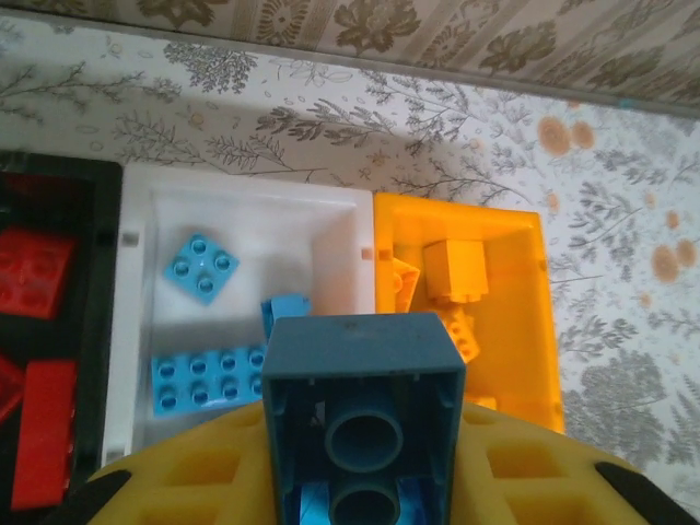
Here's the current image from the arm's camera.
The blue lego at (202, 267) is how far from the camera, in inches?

9.7 inches

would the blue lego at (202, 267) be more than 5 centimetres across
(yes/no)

No

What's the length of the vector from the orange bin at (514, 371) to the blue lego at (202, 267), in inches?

8.2 inches

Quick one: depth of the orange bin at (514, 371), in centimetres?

28.2 centimetres

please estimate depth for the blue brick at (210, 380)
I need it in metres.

0.235 metres

